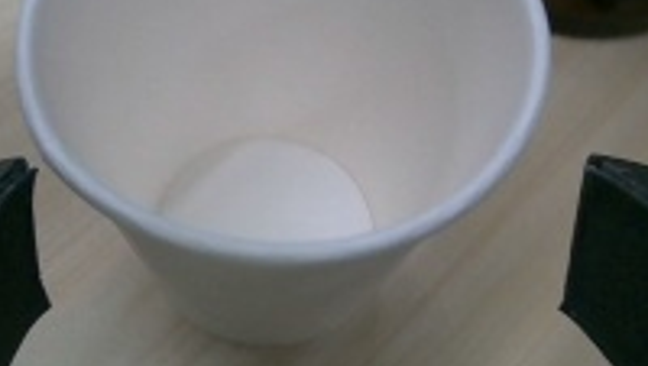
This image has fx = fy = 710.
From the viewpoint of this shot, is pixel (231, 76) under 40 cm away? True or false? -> True
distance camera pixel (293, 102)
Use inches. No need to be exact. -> 8
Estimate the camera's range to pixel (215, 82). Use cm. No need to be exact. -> 18
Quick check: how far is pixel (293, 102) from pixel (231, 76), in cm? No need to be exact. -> 2
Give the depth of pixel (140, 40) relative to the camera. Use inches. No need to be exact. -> 6
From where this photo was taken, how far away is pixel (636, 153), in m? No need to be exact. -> 0.23
